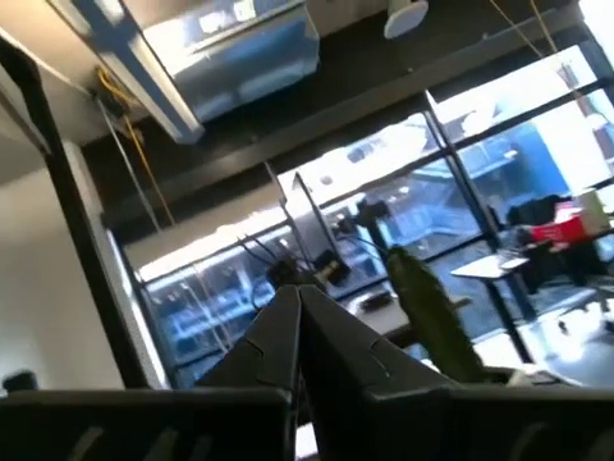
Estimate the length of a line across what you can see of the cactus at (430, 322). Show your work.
Real size ≈ 6.7 cm
Edge pixels: (414, 332), (455, 308)
Apparent size = √((455 − 414)² + (332 − 308)²) = 48 px
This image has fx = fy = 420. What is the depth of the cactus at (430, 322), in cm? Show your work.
Depth = focal length × real size / apparent size = 420 × 6.7 / 48 = 58.6 cm
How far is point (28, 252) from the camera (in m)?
3.66
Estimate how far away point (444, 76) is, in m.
3.88
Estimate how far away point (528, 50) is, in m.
4.03
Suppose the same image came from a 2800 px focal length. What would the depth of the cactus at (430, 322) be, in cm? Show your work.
Depth = focal length × real size / apparent size = 2800 × 6.7 / 48 = 390.8 cm
